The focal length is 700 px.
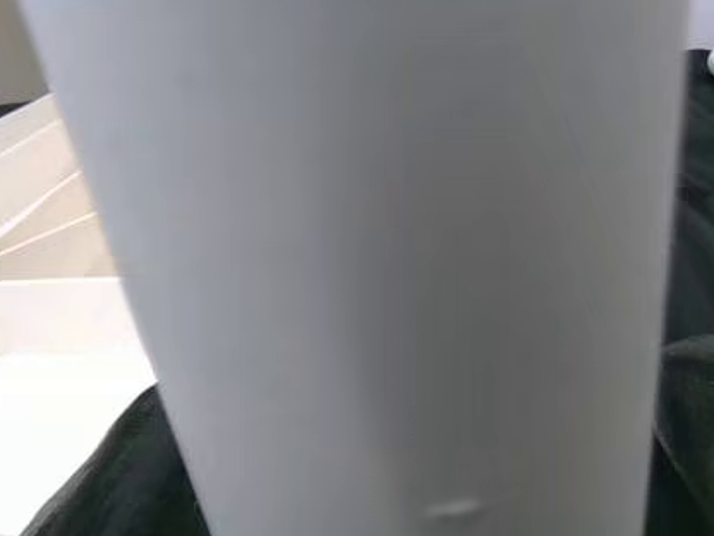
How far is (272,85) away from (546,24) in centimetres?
1.7

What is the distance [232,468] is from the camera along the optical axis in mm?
58

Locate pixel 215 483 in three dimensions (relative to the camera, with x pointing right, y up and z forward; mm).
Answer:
(-12, -19, 61)

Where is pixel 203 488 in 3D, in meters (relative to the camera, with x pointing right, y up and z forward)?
(-0.014, -0.020, 0.063)

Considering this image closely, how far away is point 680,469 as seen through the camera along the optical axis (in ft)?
0.270

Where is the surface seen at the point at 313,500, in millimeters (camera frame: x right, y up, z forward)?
(-4, -19, 56)

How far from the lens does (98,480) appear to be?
6.6 centimetres

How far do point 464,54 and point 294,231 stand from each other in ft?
0.052

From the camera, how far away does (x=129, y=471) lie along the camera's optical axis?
66 millimetres

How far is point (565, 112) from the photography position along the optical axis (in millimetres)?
43

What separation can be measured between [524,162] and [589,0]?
1.0cm

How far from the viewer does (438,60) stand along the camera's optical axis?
0.041 metres

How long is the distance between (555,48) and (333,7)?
0.52 inches

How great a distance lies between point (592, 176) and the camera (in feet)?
0.150

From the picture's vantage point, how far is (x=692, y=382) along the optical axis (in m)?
0.082

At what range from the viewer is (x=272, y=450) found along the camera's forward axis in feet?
0.182
